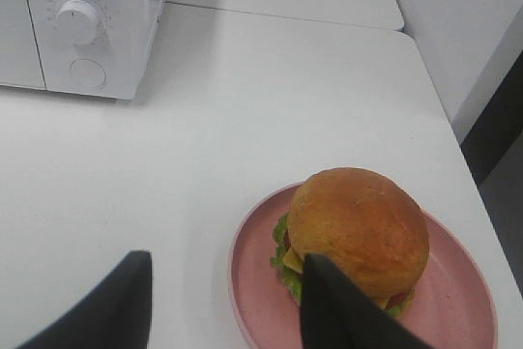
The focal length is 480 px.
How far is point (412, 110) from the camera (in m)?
0.551
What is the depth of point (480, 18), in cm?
54.7
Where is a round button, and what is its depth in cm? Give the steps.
Location: (88, 73)
Edges: (70, 73), (104, 73)
Apparent size = 104 - 70 = 34 px
Real size ~ 3.5 cm
Depth = focal length * real size / apparent size = 480 * 3.5 / 34 = 49.4 cm
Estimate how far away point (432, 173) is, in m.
0.485
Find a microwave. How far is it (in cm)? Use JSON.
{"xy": [60, 18], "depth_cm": 42.7}
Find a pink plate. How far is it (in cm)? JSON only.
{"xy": [450, 313], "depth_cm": 37.3}
